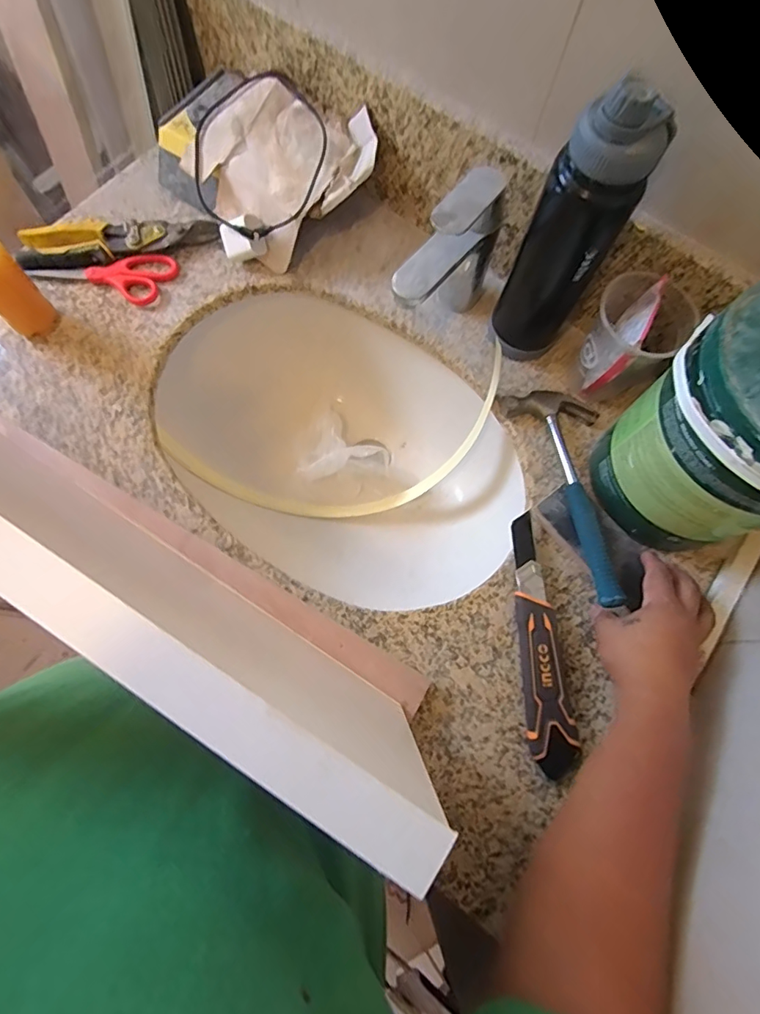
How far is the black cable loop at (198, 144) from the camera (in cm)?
57.1
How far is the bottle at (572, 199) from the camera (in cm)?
47.4
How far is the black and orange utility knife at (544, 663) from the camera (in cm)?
48.5
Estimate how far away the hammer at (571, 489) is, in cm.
52.3
